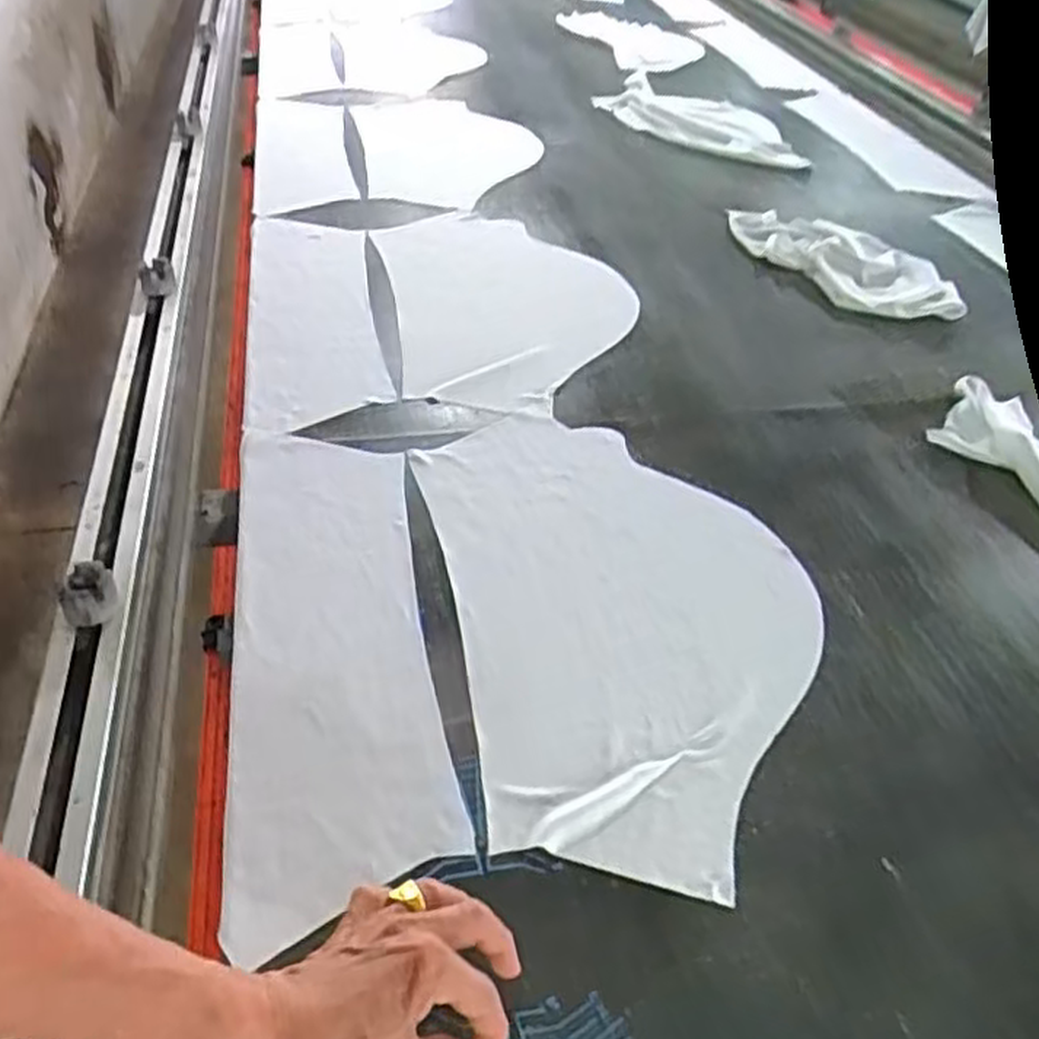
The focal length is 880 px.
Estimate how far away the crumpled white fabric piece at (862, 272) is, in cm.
122.9
